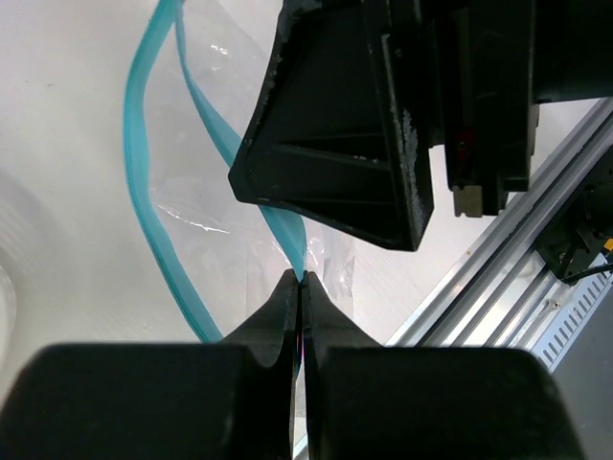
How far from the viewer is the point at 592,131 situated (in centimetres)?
46.9

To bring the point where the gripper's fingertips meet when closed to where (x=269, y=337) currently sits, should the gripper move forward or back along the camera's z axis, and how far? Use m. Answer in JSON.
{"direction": "back", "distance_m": 0.067}

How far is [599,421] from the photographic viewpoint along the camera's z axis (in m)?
0.429

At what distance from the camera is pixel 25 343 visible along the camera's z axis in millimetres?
267

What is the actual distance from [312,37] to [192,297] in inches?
9.94

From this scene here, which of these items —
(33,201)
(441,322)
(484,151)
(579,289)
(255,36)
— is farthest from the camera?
(579,289)

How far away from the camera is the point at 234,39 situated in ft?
1.091

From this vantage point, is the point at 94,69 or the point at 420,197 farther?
the point at 94,69

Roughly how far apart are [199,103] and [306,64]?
24.6 cm

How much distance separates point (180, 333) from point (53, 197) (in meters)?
0.142

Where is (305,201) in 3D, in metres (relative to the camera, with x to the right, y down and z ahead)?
(-0.001, -0.011, 0.129)

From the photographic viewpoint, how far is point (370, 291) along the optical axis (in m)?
0.354

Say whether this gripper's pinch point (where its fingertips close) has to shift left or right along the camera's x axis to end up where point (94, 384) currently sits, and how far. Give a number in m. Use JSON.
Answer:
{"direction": "left", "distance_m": 0.016}

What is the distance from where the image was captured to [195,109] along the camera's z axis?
0.316 metres

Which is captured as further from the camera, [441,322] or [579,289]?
[579,289]

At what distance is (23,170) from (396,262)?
1.051 feet

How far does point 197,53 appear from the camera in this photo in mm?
322

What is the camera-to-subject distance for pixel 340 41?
0.090 meters

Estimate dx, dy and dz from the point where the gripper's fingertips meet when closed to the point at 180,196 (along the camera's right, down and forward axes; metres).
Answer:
(-0.103, -0.049, 0.158)

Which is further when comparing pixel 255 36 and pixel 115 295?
pixel 255 36

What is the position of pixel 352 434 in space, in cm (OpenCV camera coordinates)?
(0.4, 1.6, 3.0)

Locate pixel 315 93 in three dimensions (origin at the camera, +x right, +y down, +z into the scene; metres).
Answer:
(0.002, -0.039, 0.103)

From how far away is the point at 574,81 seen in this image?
0.266 ft

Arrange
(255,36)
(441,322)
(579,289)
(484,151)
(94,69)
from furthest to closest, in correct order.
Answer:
1. (579,289)
2. (441,322)
3. (255,36)
4. (94,69)
5. (484,151)

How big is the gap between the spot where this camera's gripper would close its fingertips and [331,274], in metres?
0.196

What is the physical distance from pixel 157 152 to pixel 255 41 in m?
0.137

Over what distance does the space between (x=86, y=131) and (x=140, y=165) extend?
0.047 m
